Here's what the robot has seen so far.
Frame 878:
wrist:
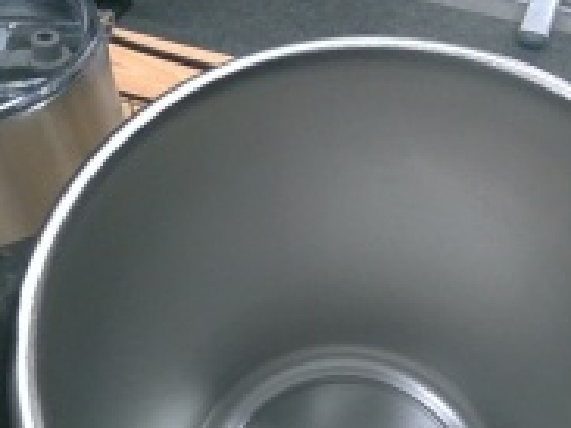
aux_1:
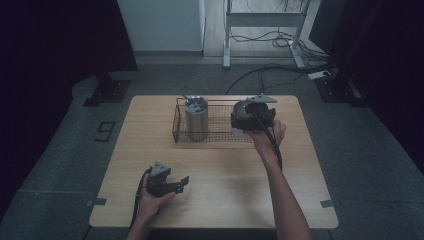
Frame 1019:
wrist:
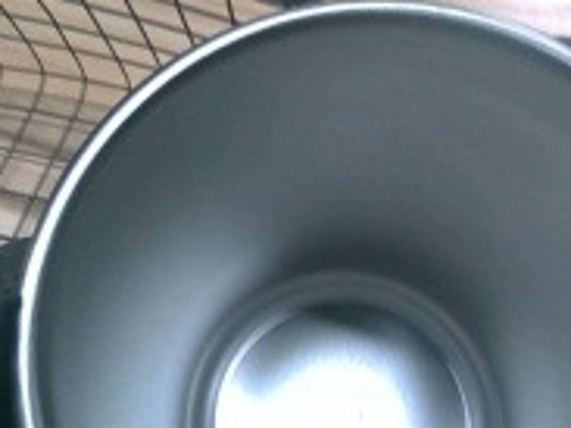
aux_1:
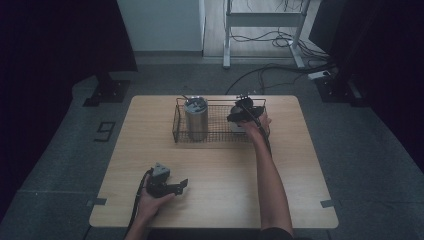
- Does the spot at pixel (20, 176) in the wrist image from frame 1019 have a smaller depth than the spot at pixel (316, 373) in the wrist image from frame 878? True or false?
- false
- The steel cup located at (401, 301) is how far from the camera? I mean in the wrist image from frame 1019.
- around 11.4 centimetres
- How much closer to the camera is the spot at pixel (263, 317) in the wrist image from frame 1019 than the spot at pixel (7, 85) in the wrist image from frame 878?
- 10.7 centimetres
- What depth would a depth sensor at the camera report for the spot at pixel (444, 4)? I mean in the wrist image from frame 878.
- around 166.5 centimetres
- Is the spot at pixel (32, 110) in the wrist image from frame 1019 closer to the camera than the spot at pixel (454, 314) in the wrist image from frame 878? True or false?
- false
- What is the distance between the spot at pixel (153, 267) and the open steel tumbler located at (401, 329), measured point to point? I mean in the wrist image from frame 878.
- around 4.5 centimetres
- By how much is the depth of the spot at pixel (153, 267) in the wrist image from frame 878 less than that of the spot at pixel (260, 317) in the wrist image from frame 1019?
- 2.2 centimetres
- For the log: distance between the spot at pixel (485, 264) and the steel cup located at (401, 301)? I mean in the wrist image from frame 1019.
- around 1.9 centimetres
